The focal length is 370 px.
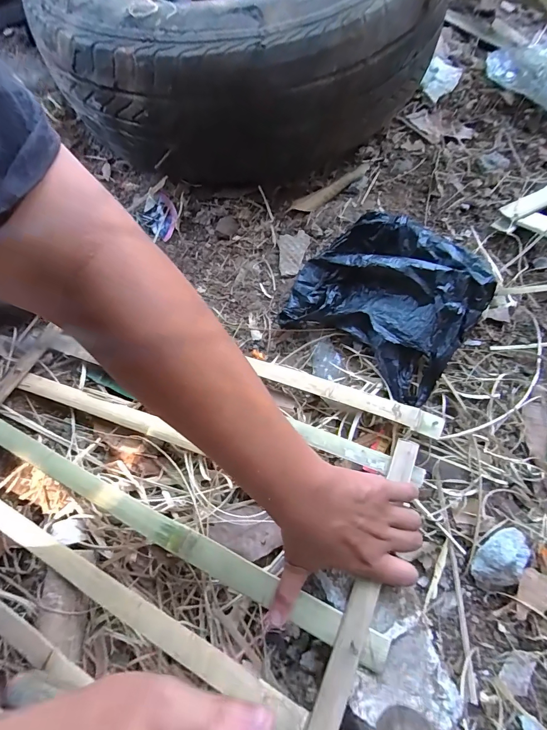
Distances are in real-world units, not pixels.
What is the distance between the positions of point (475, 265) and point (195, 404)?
36.5cm

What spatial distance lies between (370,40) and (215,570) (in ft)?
1.94

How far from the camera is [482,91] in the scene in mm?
617

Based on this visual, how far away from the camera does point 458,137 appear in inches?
23.53

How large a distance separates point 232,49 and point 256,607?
57.7 cm

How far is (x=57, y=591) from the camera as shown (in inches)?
13.98

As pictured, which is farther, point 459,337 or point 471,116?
point 471,116

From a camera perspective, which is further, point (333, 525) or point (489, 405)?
point (489, 405)

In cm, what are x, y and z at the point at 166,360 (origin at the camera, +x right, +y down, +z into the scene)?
(-5.7, -0.3, 19.4)

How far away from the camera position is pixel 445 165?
57.4 centimetres

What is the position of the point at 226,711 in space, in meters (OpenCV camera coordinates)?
(-0.023, 0.168, 0.177)

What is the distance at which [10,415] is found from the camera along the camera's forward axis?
461 millimetres

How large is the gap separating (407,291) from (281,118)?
0.840 feet

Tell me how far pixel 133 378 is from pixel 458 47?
0.85 meters

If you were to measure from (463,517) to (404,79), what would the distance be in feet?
1.82

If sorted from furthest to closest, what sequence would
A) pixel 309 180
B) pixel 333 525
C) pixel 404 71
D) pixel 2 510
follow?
pixel 309 180
pixel 404 71
pixel 2 510
pixel 333 525

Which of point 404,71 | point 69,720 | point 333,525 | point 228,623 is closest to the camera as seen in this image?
point 69,720

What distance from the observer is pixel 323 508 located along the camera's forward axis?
10.52 inches

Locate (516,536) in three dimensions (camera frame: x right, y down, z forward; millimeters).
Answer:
(243, 172, 366)

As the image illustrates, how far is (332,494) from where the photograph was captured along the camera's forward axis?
274 millimetres

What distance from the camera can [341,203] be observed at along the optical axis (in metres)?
0.55

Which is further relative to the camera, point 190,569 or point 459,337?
point 459,337

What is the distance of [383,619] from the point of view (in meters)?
0.31
